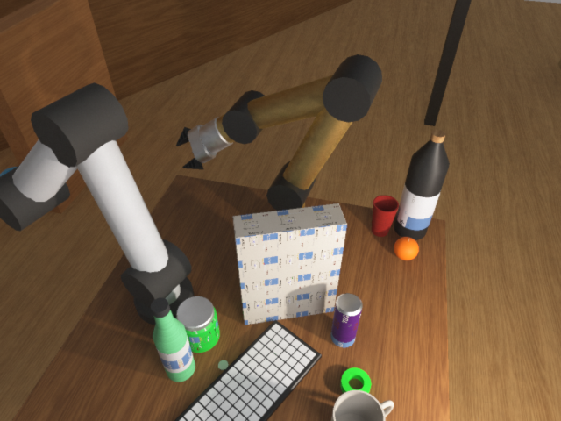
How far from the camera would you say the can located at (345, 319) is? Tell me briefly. 86.2 cm from the camera.
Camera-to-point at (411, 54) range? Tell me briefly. Close to 348.5 cm.
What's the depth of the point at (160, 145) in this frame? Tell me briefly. Roughly 259.8 cm.
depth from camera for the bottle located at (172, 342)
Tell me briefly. Close to 78.9 cm.
